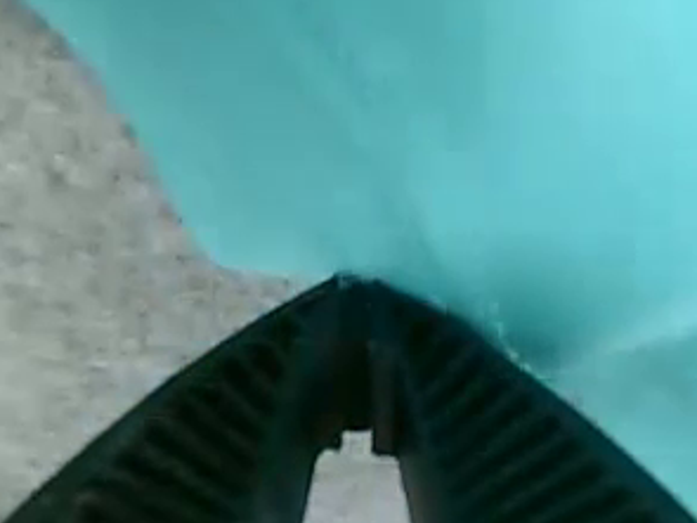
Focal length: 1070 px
**Is distance camera to the point at 79,334 smaller than 100 mm?**
no

**Distance from camera: which is greater, the point at 554,479 or the point at 64,431?**
point at 64,431

**Is the point at 161,453 further back in the scene than the point at 308,285?**
no

**What's the camera's distance to the point at 405,192 (millimetres)?**
125

**Estimate how far from the lens the point at 34,88 is. I need it in millimetres.**
127

**Can you measure the point at 554,479 to the point at 161,453 (millimetres)?**
37

